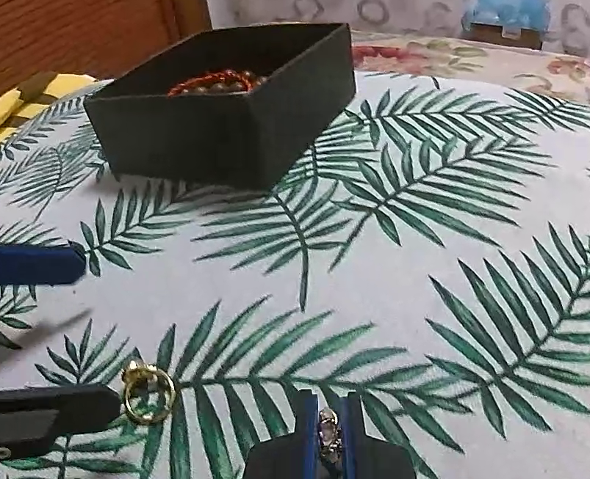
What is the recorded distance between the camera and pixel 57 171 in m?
0.320

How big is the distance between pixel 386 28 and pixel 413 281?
213.3 cm

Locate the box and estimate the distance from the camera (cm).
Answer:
(229,108), 20.9 cm

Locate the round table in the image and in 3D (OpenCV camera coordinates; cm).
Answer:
(552, 277), at (10.5, 1.3, 16.3)

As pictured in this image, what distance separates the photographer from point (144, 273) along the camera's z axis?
206mm

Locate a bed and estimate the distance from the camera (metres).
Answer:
[479,57], 1.133 metres

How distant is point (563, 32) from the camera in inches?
63.25

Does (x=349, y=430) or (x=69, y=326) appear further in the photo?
(x=69, y=326)

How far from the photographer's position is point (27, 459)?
0.138 meters

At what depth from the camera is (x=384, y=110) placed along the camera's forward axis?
0.966 ft

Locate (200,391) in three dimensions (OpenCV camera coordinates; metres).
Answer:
(-0.034, 0.053, 0.152)

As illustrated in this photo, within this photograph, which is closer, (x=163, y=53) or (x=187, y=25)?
(x=163, y=53)

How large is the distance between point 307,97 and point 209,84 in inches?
4.01

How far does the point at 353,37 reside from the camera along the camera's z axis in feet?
4.461

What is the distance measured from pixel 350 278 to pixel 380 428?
0.067 metres

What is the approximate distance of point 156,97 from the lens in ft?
0.739

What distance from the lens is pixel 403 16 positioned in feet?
6.316

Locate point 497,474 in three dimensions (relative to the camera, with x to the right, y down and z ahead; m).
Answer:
(0.059, 0.068, 0.111)

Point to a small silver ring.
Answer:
(328, 433)

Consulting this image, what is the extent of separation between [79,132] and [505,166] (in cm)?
34.8

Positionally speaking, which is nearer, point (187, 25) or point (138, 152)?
point (138, 152)
